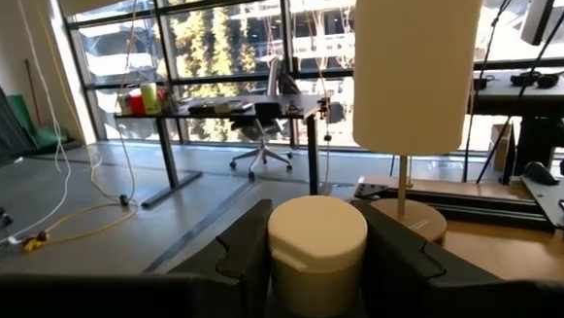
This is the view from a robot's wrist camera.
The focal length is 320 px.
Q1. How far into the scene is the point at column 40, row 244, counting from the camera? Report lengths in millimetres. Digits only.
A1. 2143

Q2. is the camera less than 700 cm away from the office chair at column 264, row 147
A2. Yes.

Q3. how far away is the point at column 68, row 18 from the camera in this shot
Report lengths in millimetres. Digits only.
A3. 3995

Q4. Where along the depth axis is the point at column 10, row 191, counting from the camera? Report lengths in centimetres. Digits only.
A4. 306.4

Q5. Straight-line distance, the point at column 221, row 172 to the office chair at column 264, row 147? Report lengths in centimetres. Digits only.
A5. 50.1

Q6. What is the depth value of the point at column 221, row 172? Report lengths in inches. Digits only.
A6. 123.3

